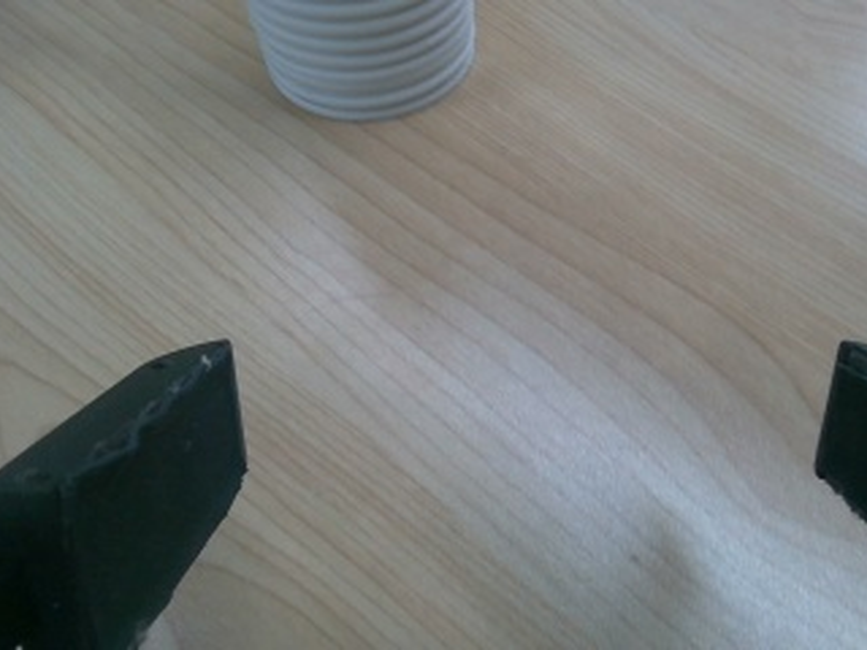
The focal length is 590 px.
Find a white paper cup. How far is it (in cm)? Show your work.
Pixel: (367, 58)
Edge pixels: (266, 60), (470, 60)
Size in the image = 470 - 266 = 204 px
Actual size: about 6.5 cm
Distance = focal length * actual size / size in the image = 590 * 6.5 / 204 = 18.8 cm
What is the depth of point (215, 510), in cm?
7.9
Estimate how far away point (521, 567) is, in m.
0.128
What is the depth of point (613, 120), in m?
0.191
